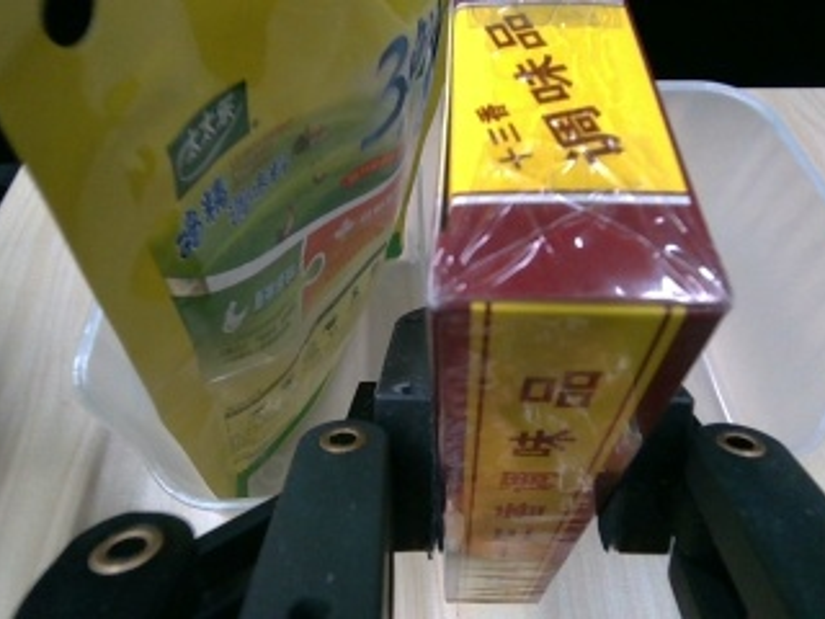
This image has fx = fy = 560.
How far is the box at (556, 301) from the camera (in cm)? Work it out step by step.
Real size ≈ 2.4 cm
Opposite edges: (429, 301), (728, 301)
Apparent size = 728 - 429 = 299 px
Depth = focal length · real size / apparent size = 560 · 2.4 / 299 = 4.5 cm
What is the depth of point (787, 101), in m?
0.393
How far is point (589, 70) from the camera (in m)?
0.063
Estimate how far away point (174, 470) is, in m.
0.173
